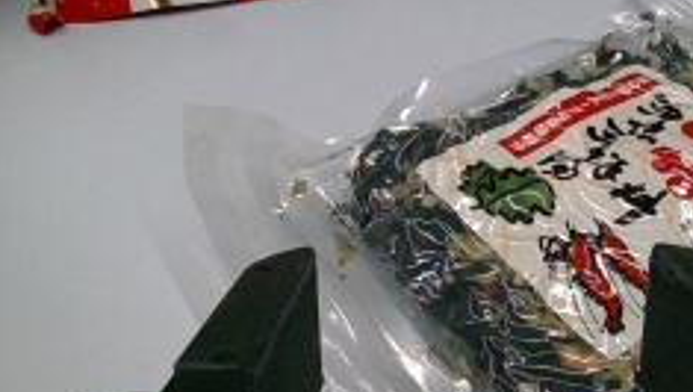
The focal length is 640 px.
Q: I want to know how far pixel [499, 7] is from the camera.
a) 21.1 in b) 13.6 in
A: b
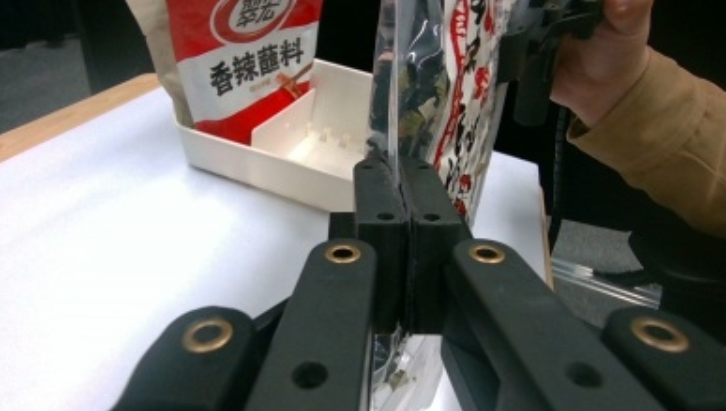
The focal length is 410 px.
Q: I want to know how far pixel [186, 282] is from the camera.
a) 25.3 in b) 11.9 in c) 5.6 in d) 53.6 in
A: b
